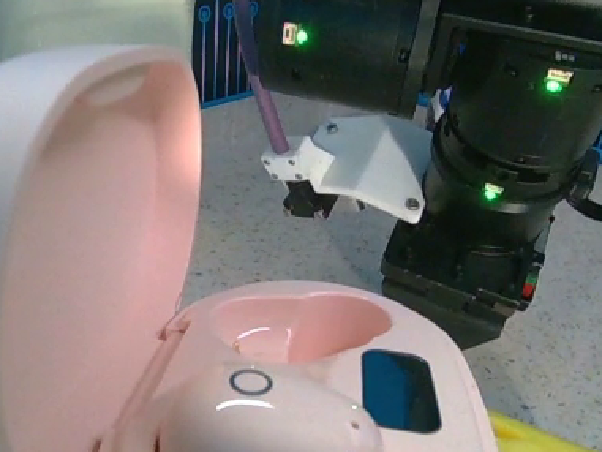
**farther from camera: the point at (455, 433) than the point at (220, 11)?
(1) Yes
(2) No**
(2) No

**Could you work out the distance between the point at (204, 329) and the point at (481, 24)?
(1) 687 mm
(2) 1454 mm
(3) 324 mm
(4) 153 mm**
(4) 153 mm

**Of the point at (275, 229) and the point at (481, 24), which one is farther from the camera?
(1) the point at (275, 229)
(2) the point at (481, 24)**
(1) the point at (275, 229)

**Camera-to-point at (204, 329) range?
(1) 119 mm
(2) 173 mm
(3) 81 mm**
(3) 81 mm

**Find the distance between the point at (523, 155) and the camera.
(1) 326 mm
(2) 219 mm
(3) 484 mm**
(2) 219 mm

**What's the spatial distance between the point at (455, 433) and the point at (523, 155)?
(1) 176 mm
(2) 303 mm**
(1) 176 mm

